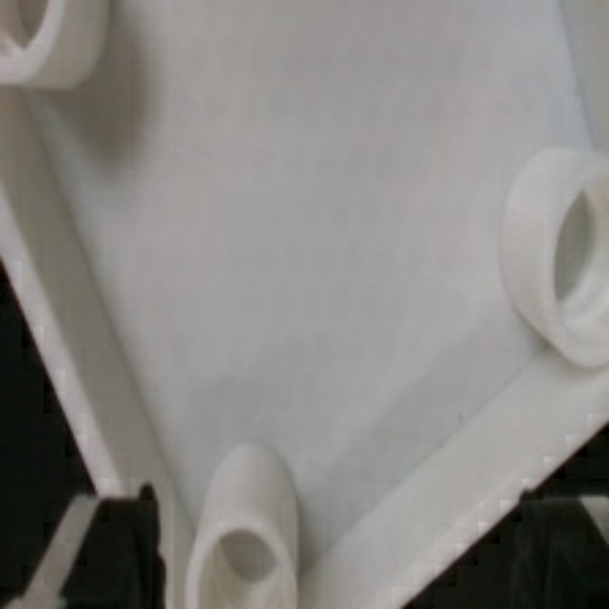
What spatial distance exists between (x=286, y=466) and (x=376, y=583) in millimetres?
38

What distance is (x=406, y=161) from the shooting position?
0.141 metres

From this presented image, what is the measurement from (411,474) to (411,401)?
1.5 cm

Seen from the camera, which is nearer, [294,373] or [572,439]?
[572,439]

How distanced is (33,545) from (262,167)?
4.45 inches

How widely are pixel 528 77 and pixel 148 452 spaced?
0.143 m

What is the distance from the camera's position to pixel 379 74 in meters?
0.138

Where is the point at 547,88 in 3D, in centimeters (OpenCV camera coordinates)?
(7.7, -3.8, 13.9)

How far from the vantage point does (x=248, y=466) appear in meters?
0.146

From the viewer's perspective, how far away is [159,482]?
148 millimetres

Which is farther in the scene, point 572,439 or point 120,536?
point 572,439

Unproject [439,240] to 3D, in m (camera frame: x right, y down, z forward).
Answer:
(0.044, -0.011, 0.145)

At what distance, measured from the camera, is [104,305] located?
5.73 inches

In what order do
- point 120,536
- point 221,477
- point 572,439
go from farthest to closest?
point 221,477 > point 572,439 > point 120,536

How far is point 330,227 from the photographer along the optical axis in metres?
0.143

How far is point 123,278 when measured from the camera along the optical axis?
0.144m

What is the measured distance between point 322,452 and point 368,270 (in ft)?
0.133

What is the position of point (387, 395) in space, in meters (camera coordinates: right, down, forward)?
(0.028, 0.019, 0.151)

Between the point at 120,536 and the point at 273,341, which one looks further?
the point at 273,341

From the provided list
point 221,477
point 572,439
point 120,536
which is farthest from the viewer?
point 221,477

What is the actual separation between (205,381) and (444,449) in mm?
85

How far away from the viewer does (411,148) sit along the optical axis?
0.462 feet

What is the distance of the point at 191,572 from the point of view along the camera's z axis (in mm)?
132
